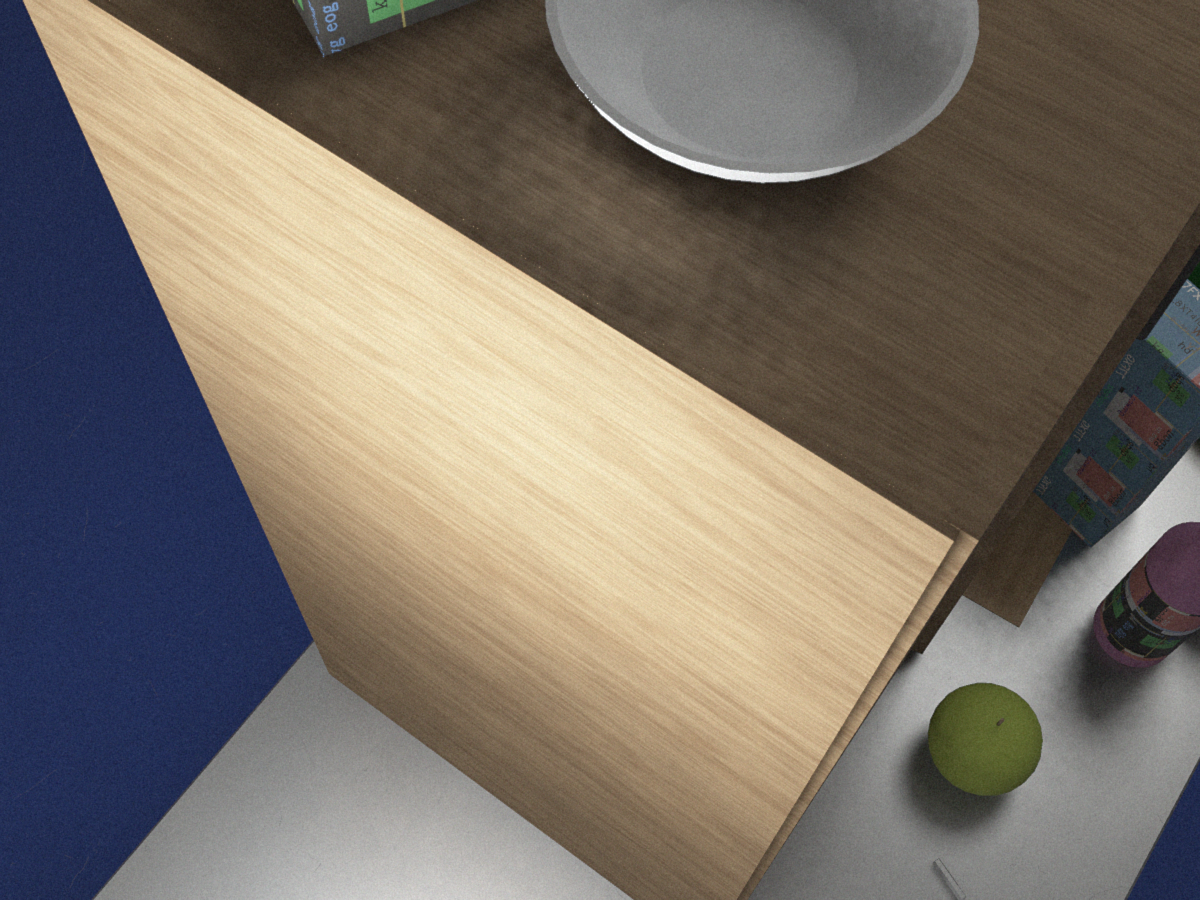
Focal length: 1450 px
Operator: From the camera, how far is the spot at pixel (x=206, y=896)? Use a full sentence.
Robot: In camera coordinates, the spot at pixel (x=206, y=896) has a depth of 98.1 centimeters.
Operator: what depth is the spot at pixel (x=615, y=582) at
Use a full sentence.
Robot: The depth of the spot at pixel (x=615, y=582) is 52.6 centimeters.
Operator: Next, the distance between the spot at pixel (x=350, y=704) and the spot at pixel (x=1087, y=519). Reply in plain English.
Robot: Straight-line distance, the spot at pixel (x=350, y=704) to the spot at pixel (x=1087, y=519): 56.5 centimeters.
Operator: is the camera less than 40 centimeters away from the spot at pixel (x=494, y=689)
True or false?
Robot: false
